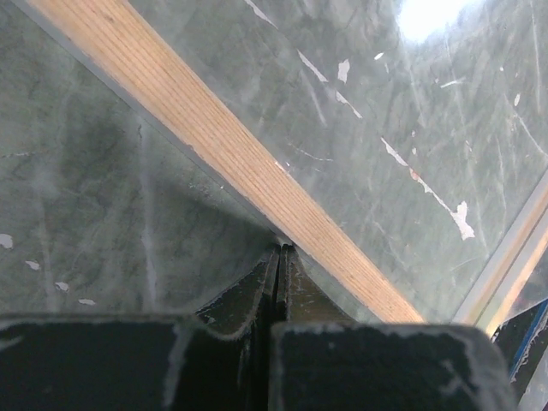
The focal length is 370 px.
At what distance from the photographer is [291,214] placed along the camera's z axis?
0.488 ft

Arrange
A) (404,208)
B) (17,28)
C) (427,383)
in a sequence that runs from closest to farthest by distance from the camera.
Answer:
(427,383) → (17,28) → (404,208)

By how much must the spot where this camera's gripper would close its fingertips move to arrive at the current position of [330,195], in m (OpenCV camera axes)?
(0.022, -0.023, 0.012)

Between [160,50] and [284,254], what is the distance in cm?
7.4

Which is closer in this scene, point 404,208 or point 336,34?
point 336,34

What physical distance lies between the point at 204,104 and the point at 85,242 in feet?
0.19

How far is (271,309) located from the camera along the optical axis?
90 millimetres

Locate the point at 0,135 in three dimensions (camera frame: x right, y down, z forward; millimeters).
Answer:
(-70, -18, 99)

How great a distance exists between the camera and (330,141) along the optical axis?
0.15 meters

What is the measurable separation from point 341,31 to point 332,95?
0.080 ft

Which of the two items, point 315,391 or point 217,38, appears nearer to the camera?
point 315,391

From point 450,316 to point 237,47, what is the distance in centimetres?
21.9

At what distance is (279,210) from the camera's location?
14.5cm

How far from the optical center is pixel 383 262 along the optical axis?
191 mm

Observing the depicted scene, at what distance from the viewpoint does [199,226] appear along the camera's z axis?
0.438ft

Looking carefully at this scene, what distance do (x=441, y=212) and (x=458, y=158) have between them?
0.105 ft

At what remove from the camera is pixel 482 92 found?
20.0cm

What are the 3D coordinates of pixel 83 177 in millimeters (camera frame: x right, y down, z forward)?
(-55, -8, 111)

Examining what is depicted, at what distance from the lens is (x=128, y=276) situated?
0.411 ft

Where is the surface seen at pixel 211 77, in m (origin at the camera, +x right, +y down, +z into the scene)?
(-0.020, -0.042, 0.122)

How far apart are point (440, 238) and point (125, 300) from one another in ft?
0.57

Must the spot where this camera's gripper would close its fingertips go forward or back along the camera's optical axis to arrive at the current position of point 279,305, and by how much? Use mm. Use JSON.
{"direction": "back", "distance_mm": 62}

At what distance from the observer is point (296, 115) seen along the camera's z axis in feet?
0.47

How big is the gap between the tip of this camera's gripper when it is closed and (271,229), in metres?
0.01

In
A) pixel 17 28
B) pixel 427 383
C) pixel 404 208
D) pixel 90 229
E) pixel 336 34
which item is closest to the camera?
pixel 427 383

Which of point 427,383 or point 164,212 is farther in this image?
point 164,212

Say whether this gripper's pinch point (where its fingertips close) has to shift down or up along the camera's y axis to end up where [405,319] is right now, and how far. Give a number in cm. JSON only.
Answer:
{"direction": "down", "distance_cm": 4.8}
